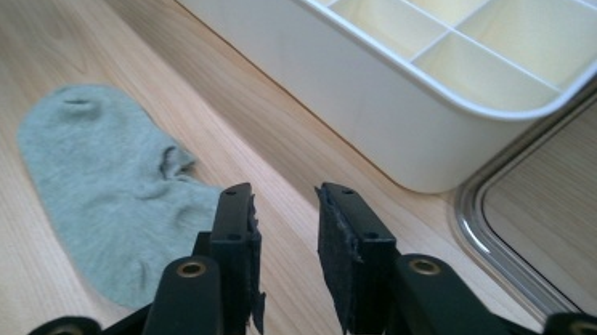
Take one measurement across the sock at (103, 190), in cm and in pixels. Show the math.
Real size ≈ 8.4 cm
Edge pixels: (59, 238), (160, 131)
Apparent size = sqrt((160 - 59)^2 + (238 - 131)^2) = 147 px
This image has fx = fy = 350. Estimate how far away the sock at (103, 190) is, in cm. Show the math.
Distance from the camera = focal length * real size / apparent size = 350 * 8.4 / 147 = 20.0 cm
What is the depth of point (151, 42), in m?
0.259
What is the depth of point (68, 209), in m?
0.200
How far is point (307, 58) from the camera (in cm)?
18.0
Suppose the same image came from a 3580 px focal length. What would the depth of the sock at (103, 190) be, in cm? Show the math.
Distance from the camera = focal length * real size / apparent size = 3580 * 8.4 / 147 = 204.6 cm
